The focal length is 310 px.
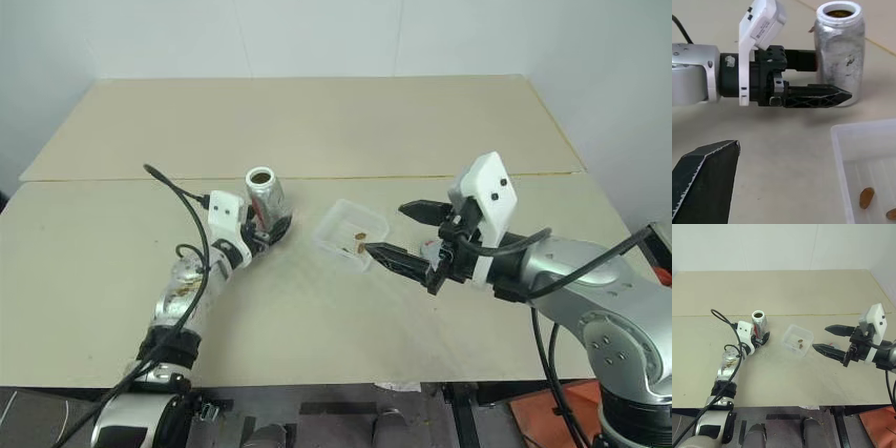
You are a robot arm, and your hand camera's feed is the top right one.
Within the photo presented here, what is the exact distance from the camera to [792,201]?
0.882 ft

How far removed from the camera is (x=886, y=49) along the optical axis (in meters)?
0.41

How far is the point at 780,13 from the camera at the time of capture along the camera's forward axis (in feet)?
0.92

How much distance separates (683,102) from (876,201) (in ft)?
0.67

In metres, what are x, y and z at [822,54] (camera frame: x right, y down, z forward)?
(0.040, -0.059, 0.318)

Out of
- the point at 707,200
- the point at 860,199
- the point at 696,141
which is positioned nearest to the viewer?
the point at 707,200

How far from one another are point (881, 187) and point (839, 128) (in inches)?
2.62

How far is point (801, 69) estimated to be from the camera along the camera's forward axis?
350 millimetres

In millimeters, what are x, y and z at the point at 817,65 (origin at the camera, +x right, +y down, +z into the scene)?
(37, -51, 341)

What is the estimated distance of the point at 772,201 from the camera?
0.893 ft

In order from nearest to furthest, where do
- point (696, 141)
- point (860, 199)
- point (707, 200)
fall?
point (707, 200) < point (860, 199) < point (696, 141)

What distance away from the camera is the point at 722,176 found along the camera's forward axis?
8.7 centimetres

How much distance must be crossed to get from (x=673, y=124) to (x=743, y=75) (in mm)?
115

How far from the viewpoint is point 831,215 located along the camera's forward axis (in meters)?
0.26

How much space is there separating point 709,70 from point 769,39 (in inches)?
2.55

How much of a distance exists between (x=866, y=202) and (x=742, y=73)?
16.3cm

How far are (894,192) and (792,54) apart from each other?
17.9cm

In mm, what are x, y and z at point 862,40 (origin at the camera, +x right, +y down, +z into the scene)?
(81, -73, 309)

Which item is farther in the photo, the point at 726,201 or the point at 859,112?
the point at 859,112

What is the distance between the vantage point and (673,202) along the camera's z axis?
0.06 meters

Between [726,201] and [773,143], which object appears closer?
[726,201]

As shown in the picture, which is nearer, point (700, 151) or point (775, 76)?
point (700, 151)

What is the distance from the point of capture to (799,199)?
269 millimetres
